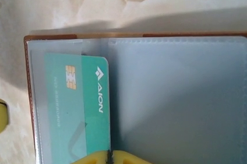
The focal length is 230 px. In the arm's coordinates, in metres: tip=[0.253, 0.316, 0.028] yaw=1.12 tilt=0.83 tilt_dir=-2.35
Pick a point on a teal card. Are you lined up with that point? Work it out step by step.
Teal card: pixel (75, 109)
Where the gripper would land if lowered straight down: (128, 153)
Offset right in the image ≈ -0.030 m
Offset up in the image ≈ 0.014 m
Image right, in the arm's axes = (cos(yaw), sin(yaw)) = (cos(1.12), sin(1.12)) = (0.436, 0.900)
Image up, in the arm's axes = (-sin(yaw), cos(yaw)) = (-0.900, 0.436)
Move = offset right × image right + offset up × image up = -0.030 × (0.436, 0.900) + 0.014 × (-0.900, 0.436) = (-0.026, -0.021) m
New position = tip + move = (0.253, 0.316) + (-0.026, -0.021) = (0.227, 0.295) m
Distance to move = √((-0.026)² + (-0.021)²) = 0.033 m
Lined up (within 0.02 m)? 0.033 ≥ 0.02, so no
